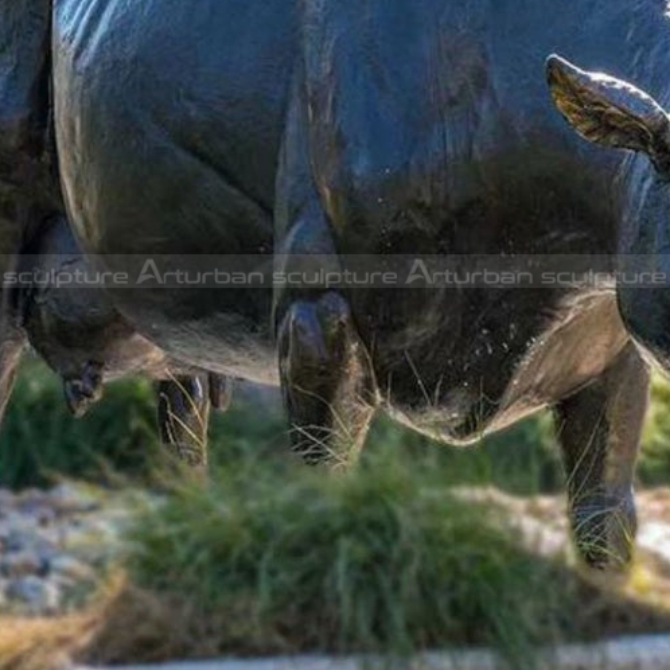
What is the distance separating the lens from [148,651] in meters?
9.27

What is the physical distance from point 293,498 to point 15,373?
5297 mm

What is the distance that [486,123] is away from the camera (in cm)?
324

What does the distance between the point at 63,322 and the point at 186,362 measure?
0.22m

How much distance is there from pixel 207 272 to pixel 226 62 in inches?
11.5

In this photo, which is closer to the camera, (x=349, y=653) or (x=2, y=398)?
(x=2, y=398)

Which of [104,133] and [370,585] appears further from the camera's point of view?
[370,585]

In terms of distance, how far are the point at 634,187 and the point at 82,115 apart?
90 cm

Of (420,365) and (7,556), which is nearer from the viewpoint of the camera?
(420,365)

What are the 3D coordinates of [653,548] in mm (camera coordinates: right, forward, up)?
(1322, 11253, -886)

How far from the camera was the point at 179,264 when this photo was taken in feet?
11.6

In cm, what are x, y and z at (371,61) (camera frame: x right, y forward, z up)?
(4, 329, 33)

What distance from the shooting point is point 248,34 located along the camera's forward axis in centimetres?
344

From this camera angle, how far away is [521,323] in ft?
10.7

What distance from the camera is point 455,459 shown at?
10944 mm

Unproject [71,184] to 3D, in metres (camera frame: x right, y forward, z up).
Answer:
(-0.36, 3.69, 0.20)

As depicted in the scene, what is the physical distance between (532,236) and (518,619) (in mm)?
6024

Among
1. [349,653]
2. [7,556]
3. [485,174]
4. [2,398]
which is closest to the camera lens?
[485,174]

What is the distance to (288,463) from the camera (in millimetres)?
10397

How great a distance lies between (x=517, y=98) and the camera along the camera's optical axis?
10.6 ft

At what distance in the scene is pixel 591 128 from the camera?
291 centimetres

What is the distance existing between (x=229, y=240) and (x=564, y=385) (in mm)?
478

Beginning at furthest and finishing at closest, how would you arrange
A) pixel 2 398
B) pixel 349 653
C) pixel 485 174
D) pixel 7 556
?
1. pixel 7 556
2. pixel 349 653
3. pixel 2 398
4. pixel 485 174
